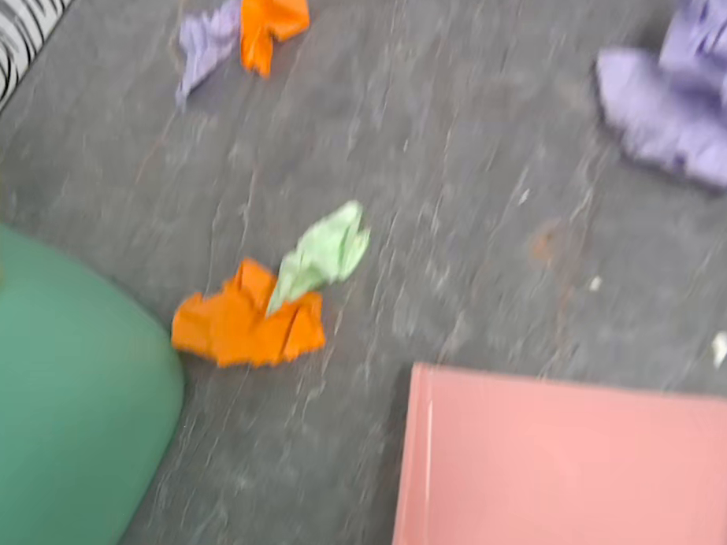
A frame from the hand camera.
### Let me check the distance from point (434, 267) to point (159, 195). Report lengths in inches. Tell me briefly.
The vector from point (434, 267) to point (159, 195) has a length of 7.7 in.

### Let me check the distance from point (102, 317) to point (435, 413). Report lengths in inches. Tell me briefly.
The vector from point (102, 317) to point (435, 413) has a length of 6.5 in.

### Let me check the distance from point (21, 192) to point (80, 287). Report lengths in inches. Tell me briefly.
The vector from point (21, 192) to point (80, 287) has a length of 8.2 in.

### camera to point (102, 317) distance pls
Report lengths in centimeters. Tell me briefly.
Along the camera's viewing axis, point (102, 317) is 25.4 cm out.

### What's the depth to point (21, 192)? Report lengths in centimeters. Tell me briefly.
The distance from the camera to point (21, 192) is 40.3 cm.

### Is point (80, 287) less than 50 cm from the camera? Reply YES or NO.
YES

